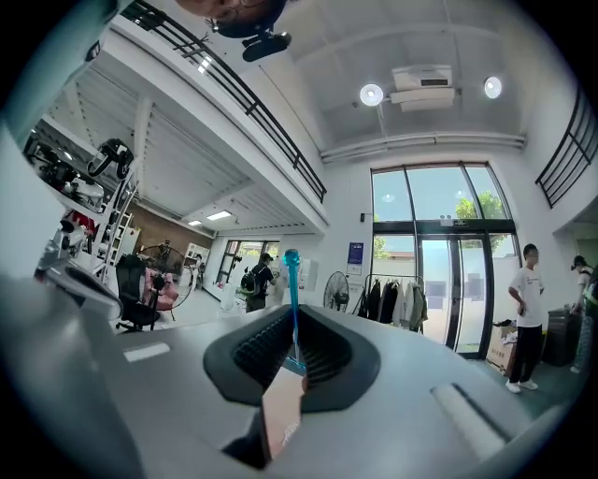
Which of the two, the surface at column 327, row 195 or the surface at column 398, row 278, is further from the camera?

The surface at column 327, row 195.

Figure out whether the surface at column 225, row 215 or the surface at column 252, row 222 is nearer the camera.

The surface at column 225, row 215.

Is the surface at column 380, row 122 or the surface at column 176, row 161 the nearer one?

The surface at column 176, row 161.

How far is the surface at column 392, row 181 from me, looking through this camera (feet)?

Around 10.1 feet.

